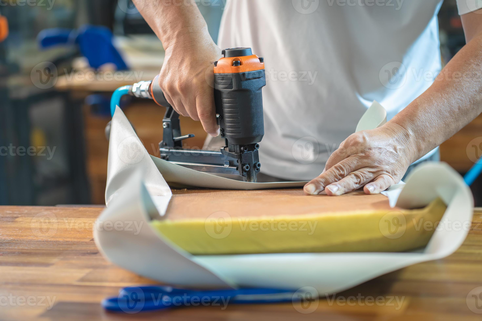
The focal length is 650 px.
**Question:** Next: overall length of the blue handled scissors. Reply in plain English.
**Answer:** Roughly 215 mm at its longest.

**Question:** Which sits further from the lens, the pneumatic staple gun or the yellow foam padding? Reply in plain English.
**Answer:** The pneumatic staple gun is deeper.

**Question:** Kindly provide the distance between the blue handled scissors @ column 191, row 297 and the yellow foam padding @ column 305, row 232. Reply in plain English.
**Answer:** roughly 145 mm

